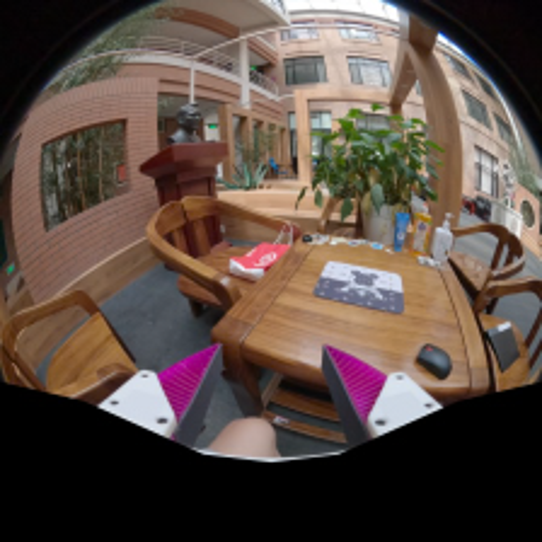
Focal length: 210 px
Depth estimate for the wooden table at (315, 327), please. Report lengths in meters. The camera is 0.45 m from the wooden table at (315, 327).
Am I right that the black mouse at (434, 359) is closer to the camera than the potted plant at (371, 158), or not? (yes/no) Yes.
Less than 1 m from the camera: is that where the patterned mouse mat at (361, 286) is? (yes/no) Yes.
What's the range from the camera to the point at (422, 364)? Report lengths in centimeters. The depth is 31 cm.
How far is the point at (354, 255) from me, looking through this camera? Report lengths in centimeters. It's roughly 74 cm from the lens.
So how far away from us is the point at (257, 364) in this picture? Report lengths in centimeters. Maybe 42 cm.
